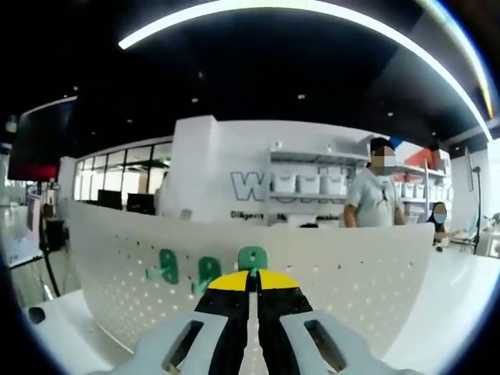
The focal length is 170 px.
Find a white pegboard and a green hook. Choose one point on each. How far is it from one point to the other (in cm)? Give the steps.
White pegboard: pixel (344, 266), depth ≈ 13.7 cm
Green hook: pixel (251, 258), depth ≈ 13.0 cm
Gap in the image plane ≈ 9.4 cm
Depth gap = 13.7 - 13.0 = 0.7 cm
Distance = √(gap in the image plane² + depth gap²) = √(9.4² + 0.7²) = 9.4 cm
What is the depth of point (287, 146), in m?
2.645
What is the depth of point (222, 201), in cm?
273.6
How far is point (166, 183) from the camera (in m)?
2.425
